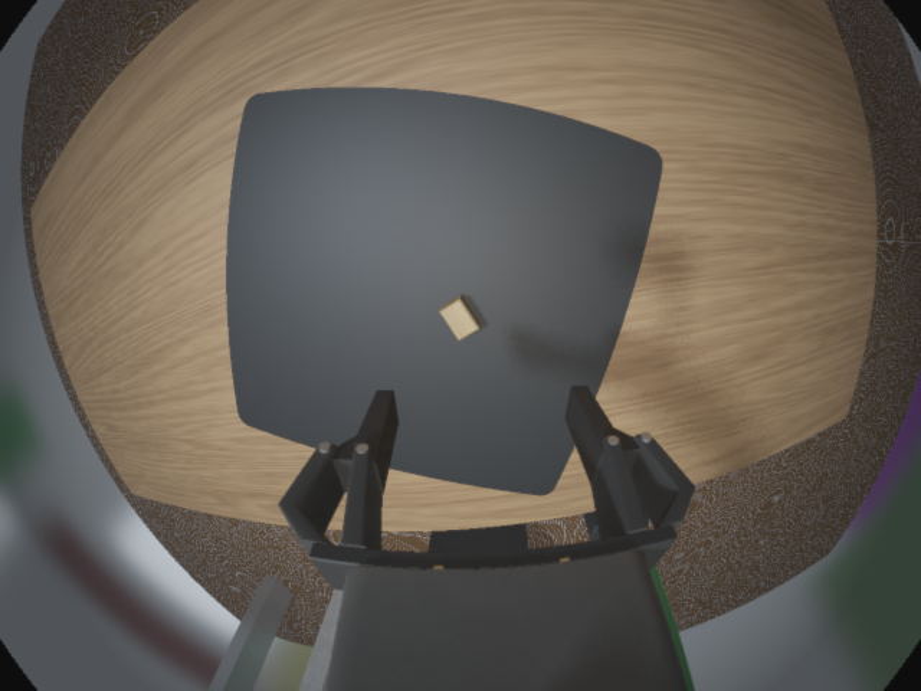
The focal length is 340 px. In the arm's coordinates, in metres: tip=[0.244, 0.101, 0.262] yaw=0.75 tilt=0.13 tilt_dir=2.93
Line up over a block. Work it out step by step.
Block: pixel (459, 317)
Going straight down, the gripper lands at: (485, 312)
Gap right in the picture ~ -0.022 m
Gap up in the picture ~ 0.001 m
Picture right, in the arm's axes = (cos(yaw), sin(yaw)) = (cos(0.75), sin(0.75)) = (0.732, 0.682)
Picture up, in the arm's axes = (-sin(yaw), cos(yaw)) = (-0.682, 0.732)
Move = gap right * picture right + gap up * picture up = -0.022 * (0.732, 0.682) + 0.001 * (-0.682, 0.732) = (-0.017, -0.014) m
Target = tip + move = (0.244, 0.101) + (-0.017, -0.014) = (0.227, 0.087) m
Length of the move = sqrt((-0.017)**2 + (-0.014)**2) = 0.022 m
Lined up already (within 0.02 m)? 0.022 >= 0.02, so no
